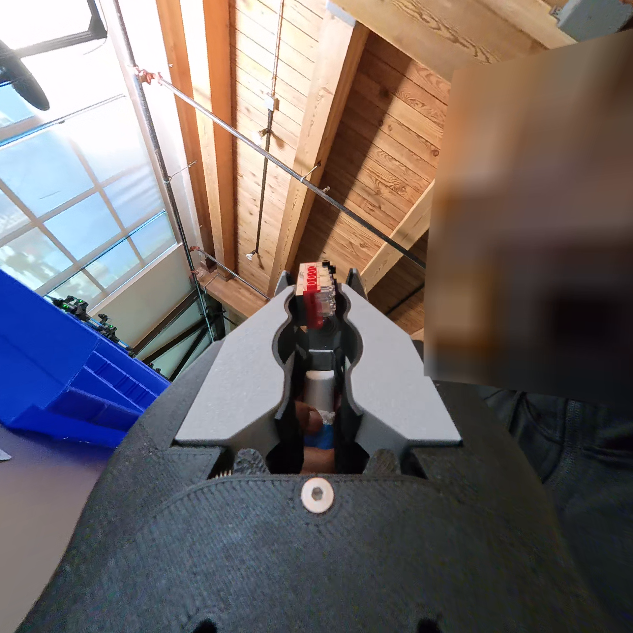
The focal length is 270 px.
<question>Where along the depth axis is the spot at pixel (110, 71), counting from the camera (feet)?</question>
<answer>7.6</answer>
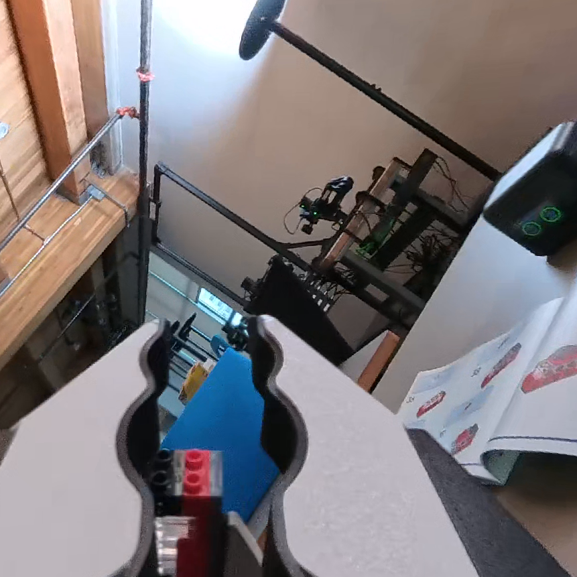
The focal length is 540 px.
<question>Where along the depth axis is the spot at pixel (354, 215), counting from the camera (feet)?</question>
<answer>9.8</answer>
